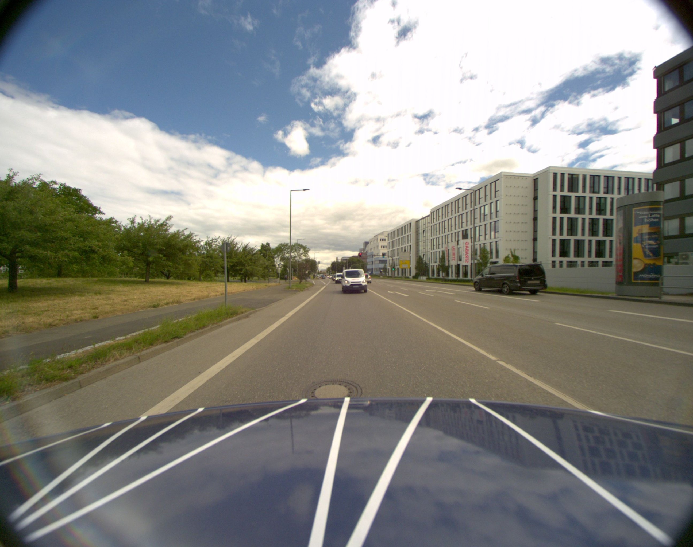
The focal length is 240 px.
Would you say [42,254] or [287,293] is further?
[287,293]

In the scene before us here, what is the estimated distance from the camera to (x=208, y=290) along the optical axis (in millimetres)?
18423

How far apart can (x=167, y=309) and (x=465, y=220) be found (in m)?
52.5

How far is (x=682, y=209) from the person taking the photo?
21.3 m

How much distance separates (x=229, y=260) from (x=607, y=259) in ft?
193

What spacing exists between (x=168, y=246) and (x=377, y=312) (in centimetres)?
1683

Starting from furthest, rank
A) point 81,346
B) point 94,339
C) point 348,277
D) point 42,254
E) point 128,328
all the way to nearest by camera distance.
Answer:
point 348,277 > point 42,254 > point 128,328 > point 94,339 > point 81,346

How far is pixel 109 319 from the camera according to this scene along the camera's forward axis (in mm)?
8911

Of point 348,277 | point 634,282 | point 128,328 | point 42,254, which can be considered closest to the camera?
point 128,328

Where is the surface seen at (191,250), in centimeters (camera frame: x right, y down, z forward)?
(-1280, -209, 1995)

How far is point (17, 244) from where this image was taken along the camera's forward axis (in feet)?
29.6

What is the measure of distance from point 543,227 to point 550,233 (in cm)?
163

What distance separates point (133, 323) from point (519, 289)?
18.0 m

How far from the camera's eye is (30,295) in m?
11.2

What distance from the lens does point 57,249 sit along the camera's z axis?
33.1 ft

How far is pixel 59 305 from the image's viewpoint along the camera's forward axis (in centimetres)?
980

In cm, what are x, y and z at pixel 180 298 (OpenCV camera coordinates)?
(-985, 129, 1429)

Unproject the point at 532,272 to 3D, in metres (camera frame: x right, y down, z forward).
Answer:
(9.93, -0.20, 13.05)

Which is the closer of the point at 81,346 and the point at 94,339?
the point at 81,346

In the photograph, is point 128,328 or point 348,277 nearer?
point 128,328

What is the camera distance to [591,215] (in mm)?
39783

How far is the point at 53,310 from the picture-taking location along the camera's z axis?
8977 millimetres

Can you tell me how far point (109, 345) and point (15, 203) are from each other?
34.5ft
